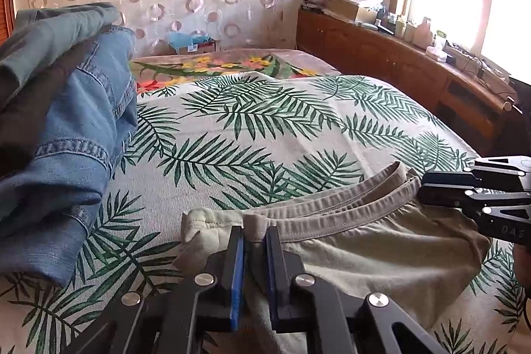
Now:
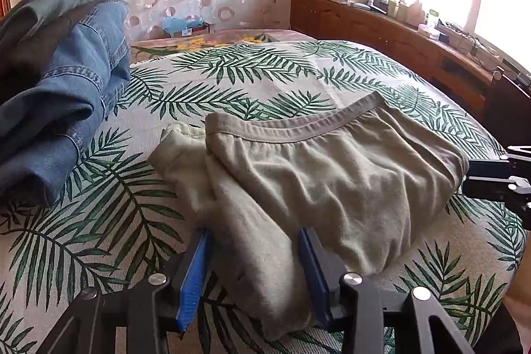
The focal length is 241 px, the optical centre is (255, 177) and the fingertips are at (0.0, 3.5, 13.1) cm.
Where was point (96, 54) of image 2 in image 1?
[98, 114]
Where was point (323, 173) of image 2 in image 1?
[357, 273]
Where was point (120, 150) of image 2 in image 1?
[133, 224]
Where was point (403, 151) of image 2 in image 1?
[437, 248]
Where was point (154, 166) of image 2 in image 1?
[181, 271]
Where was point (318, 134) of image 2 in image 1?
[354, 226]
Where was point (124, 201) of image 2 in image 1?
[146, 293]
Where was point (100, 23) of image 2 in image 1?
[102, 66]
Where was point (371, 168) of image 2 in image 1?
[404, 268]
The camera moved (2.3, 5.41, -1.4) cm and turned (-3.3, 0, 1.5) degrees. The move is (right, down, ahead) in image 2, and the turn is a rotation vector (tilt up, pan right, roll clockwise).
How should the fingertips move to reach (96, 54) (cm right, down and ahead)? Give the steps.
Same point in image 1: (98, 114)
Lens distortion: too large to triangulate
Depth by eye ≈ 15.2 cm
Right of the camera ≈ -13.6 cm
Down from the camera ≈ -10.5 cm
Offset = (right, down, depth) - fingertips = (-13.6, -10.5, 15.2) - (0.0, 3.5, 13.1) = (-13.6, -14.0, 2.1) cm
Would closing now pinch that exact spot? no
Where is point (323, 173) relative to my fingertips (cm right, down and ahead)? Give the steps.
Same point in image 1: (357, 273)
Lens distortion: too large to triangulate
Depth by eye ≈ 13.9 cm
Right of the camera = (x - centre x) * depth / focal length = (323 - 255) * 13.9 / 241 = 3.9 cm
Down from the camera = (y - centre y) * depth / focal length = (173 - 177) * 13.9 / 241 = -0.2 cm
Offset = (right, down, depth) - fingertips = (3.9, -0.2, 13.9) - (0.0, 3.5, 13.1) = (3.9, -3.7, 0.8) cm
Would closing now pinch that exact spot? no
